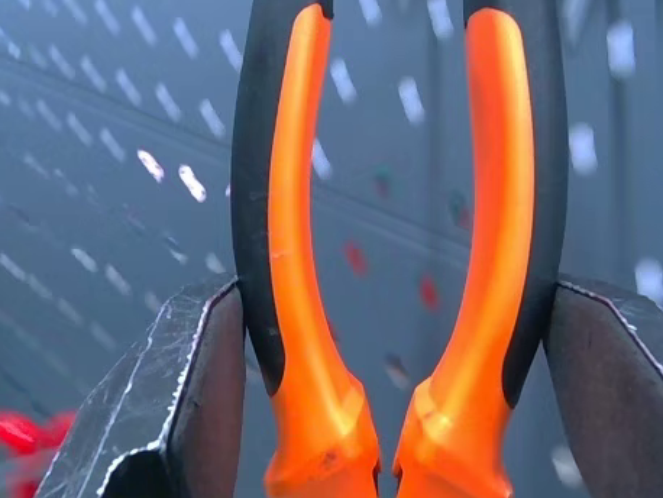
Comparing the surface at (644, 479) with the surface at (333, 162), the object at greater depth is the surface at (333, 162).
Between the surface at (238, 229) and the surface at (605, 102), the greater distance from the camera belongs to the surface at (605, 102).
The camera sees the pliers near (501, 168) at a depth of 8.4 centimeters.
